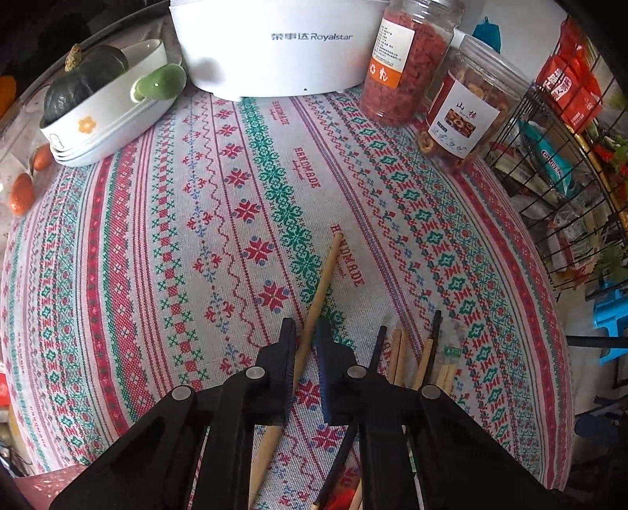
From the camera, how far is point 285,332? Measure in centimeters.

11

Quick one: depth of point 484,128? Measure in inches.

5

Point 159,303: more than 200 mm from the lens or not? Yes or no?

no

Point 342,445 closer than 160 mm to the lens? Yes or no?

yes

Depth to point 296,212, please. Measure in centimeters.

15

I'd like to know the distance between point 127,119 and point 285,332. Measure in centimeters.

22

